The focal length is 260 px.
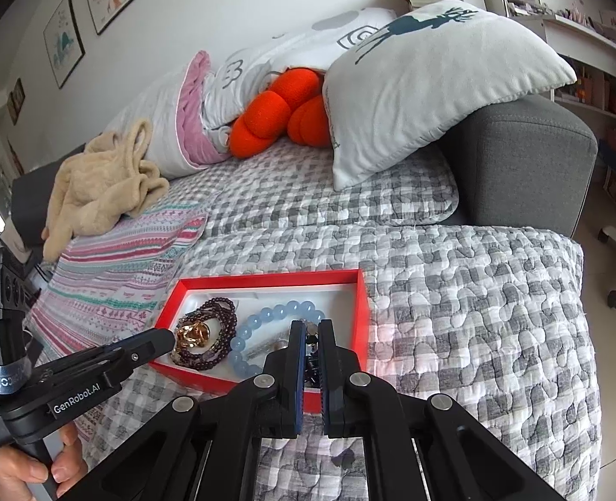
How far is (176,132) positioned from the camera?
71.4 cm

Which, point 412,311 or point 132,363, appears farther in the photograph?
point 412,311

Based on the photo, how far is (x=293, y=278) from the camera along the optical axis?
20.5 centimetres

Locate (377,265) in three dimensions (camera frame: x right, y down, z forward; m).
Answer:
(0.071, 0.015, 0.261)

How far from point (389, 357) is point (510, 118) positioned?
27.4 centimetres

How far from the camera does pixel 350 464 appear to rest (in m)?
0.132

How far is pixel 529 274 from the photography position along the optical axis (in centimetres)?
18.5

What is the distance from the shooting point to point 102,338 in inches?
14.48

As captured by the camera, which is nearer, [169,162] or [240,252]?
[240,252]

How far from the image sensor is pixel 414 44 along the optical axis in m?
0.255

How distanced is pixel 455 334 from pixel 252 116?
641 mm

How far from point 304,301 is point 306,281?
0.015 meters

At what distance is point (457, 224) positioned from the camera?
306 millimetres

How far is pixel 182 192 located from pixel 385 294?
69.9cm

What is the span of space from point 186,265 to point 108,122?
1452 mm

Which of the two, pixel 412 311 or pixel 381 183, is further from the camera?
pixel 381 183

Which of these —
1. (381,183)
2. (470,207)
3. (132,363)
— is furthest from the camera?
(381,183)

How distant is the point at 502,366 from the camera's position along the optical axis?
14.3cm

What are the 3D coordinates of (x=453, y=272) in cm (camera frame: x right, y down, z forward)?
(13.9, 2.0, 22.3)

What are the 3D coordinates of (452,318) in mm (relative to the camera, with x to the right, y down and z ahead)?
(121, 56, 192)

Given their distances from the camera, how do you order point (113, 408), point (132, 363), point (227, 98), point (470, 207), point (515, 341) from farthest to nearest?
point (227, 98), point (470, 207), point (113, 408), point (515, 341), point (132, 363)

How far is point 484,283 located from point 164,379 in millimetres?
331

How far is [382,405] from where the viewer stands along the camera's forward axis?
0.210 ft
